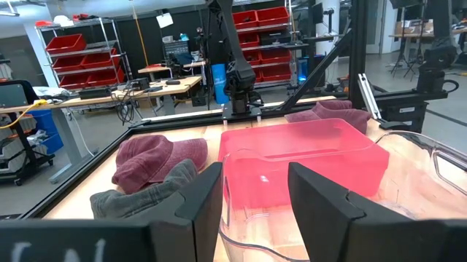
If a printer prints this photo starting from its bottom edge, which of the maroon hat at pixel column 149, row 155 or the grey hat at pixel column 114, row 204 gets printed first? the grey hat
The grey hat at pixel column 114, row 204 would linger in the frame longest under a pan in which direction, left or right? left
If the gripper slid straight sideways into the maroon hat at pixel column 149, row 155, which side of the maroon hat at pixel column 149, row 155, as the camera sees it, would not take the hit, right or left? left
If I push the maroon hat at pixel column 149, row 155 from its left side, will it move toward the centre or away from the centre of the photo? toward the centre
